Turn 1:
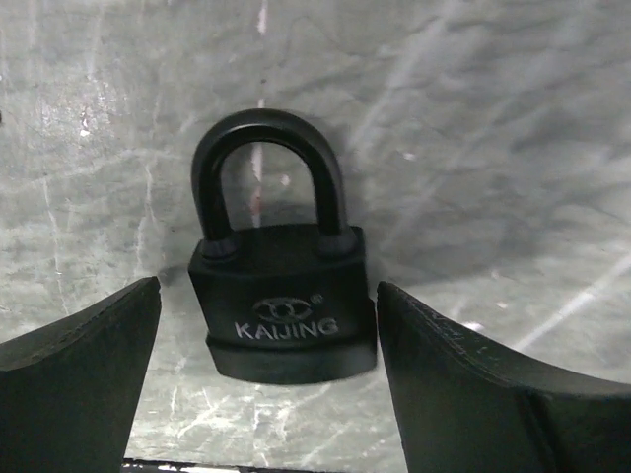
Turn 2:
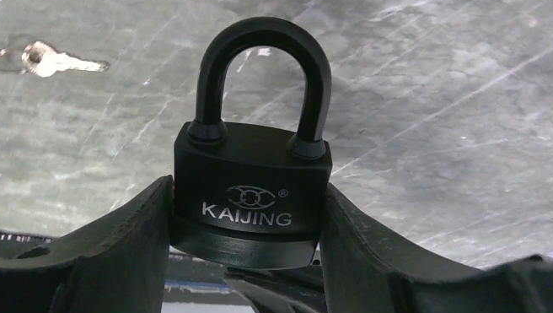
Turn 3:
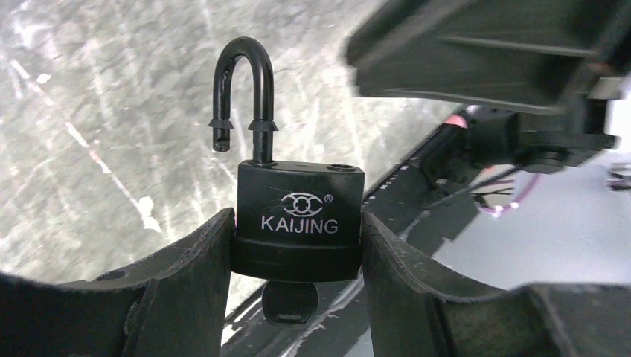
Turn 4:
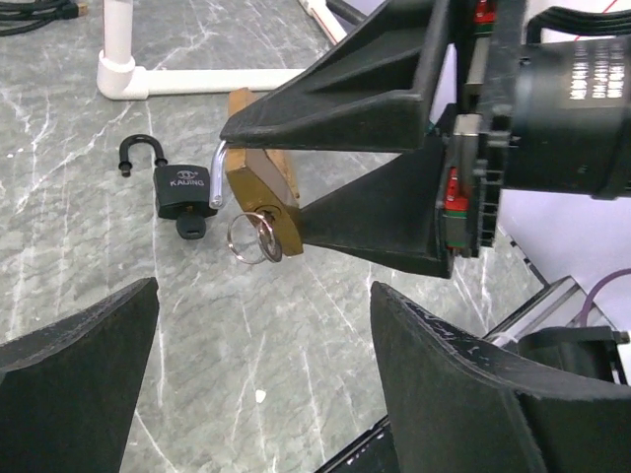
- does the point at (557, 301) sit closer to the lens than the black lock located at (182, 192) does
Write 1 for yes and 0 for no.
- 0
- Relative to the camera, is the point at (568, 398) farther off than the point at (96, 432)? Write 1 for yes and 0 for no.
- 0
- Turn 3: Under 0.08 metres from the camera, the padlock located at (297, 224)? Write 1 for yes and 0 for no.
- 0
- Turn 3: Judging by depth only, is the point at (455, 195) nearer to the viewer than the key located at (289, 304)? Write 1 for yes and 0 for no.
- 0
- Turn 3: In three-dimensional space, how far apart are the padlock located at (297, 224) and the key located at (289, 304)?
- 0.041 metres
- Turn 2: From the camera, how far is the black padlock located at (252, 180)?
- 0.119 metres
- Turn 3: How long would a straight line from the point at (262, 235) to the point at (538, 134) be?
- 0.313 metres
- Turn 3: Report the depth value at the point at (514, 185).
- 0.465 metres
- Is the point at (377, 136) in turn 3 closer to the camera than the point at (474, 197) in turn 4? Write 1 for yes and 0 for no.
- 0
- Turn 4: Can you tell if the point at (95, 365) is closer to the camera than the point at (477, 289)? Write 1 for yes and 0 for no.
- 1
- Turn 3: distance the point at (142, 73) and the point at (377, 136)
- 0.249 metres
